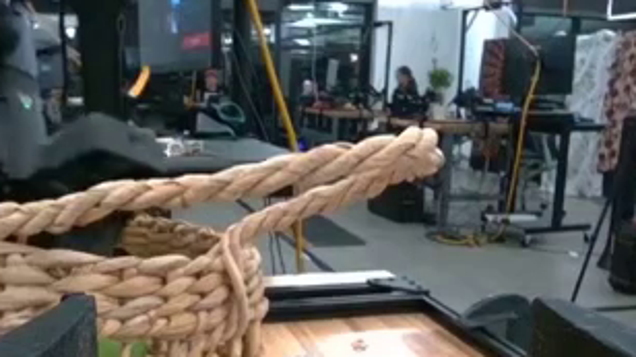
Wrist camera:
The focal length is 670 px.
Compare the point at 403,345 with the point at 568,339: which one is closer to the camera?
the point at 568,339

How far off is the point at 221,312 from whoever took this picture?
25.9 centimeters

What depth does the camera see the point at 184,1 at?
112.4 centimeters

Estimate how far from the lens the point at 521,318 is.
75.6 centimeters

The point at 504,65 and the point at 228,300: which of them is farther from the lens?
the point at 504,65

